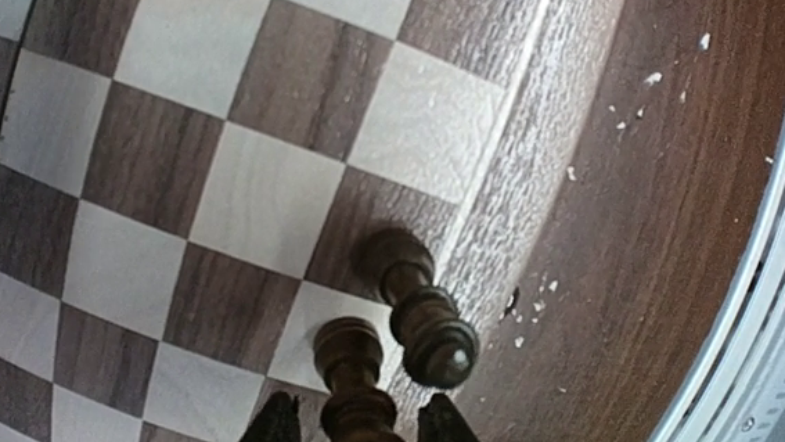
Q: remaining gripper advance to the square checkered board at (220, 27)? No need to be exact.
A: 4 cm forward.
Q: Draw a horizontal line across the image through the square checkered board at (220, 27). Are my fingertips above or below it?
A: Below.
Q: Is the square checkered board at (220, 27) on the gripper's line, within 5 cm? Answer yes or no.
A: no
